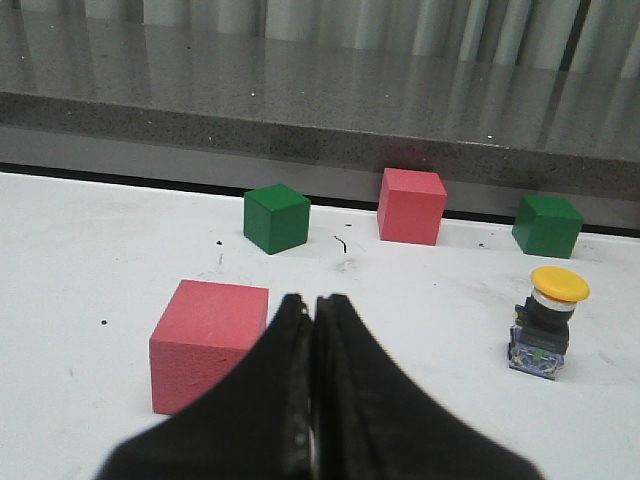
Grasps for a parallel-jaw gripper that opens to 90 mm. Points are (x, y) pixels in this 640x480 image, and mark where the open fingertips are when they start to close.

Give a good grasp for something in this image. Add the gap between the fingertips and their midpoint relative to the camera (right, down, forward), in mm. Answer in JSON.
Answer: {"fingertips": [[245, 238], [311, 216]], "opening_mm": 84, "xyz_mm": [-40, 9, 488]}

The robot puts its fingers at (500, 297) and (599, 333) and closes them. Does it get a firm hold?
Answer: Yes

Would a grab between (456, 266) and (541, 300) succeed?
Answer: No

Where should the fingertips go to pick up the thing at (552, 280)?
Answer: [[506, 298], [593, 332]]

